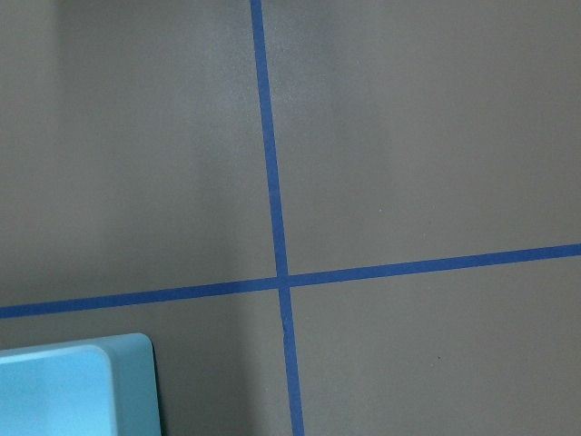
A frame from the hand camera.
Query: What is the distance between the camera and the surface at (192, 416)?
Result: The z-distance from the camera to the surface at (192, 416) is 14.3 inches.
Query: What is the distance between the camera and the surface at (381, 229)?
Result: The z-distance from the camera to the surface at (381, 229) is 14.9 inches.
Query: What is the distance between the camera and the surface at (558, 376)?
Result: The z-distance from the camera to the surface at (558, 376) is 14.4 inches.
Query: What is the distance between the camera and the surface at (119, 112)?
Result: The z-distance from the camera to the surface at (119, 112) is 15.3 inches.
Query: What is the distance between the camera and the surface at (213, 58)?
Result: The z-distance from the camera to the surface at (213, 58) is 15.5 inches.
